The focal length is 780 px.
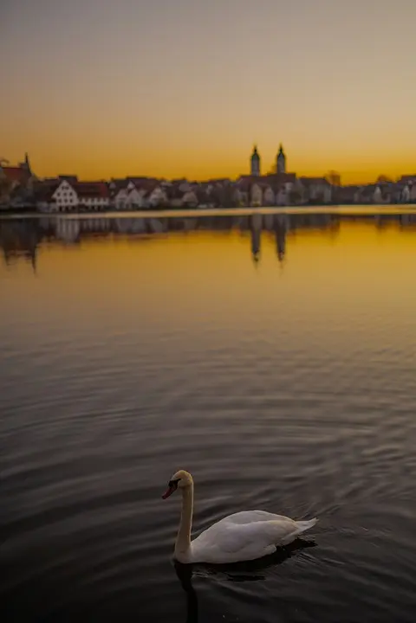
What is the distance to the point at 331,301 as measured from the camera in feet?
78.4

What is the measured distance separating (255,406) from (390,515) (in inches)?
168

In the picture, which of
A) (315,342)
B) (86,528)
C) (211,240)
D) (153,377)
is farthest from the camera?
(211,240)

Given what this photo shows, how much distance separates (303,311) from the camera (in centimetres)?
2197

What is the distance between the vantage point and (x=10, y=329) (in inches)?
802

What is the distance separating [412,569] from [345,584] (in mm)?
702

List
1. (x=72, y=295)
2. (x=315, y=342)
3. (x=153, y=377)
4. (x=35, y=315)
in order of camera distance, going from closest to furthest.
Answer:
(x=153, y=377) < (x=315, y=342) < (x=35, y=315) < (x=72, y=295)

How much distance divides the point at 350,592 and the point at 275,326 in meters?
12.6

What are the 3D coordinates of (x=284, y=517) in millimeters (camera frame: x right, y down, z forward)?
(799, 2152, 8102)

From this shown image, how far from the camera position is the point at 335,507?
29.2 feet

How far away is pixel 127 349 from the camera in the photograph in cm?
1728

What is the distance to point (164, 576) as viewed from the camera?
761cm

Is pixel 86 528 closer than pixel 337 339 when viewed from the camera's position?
Yes

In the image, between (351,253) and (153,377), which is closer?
(153,377)

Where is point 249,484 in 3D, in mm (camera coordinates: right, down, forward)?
(509, 2139, 9625)

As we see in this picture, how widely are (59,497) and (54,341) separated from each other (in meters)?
9.36

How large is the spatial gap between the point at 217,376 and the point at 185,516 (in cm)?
695

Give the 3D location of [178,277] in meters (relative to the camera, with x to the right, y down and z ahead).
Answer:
(-1.15, -1.35, 30.78)

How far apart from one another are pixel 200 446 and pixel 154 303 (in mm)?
13561

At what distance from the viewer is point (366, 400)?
1289 centimetres

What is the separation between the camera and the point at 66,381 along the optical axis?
1466 centimetres

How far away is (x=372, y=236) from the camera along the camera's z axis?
182 ft

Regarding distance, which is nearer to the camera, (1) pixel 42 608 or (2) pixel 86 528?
(1) pixel 42 608
